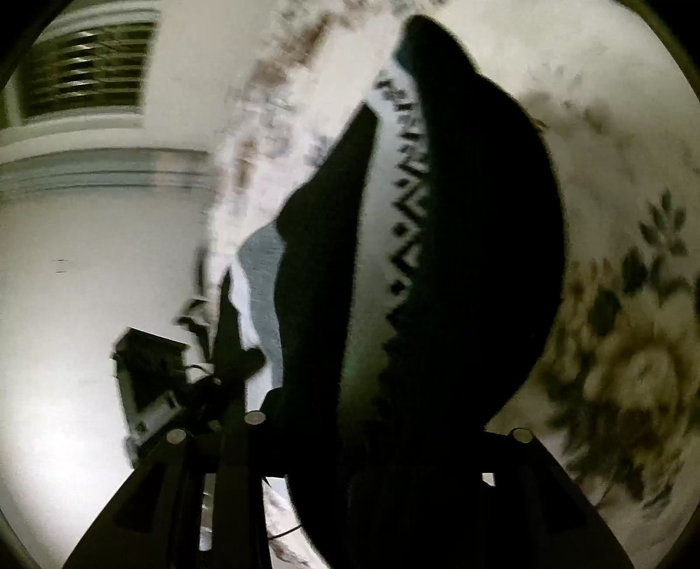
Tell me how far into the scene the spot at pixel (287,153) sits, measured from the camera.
Maybe 40.0 centimetres.

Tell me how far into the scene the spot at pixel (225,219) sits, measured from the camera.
Maybe 77.7 centimetres.

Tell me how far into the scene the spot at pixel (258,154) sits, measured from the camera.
Maybe 52.8 centimetres.

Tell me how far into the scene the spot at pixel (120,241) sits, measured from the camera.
Maybe 136.9 centimetres.

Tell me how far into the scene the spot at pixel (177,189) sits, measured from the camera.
Maybe 162.1 centimetres.

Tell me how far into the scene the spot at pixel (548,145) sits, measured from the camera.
Maybe 12.0 centimetres.

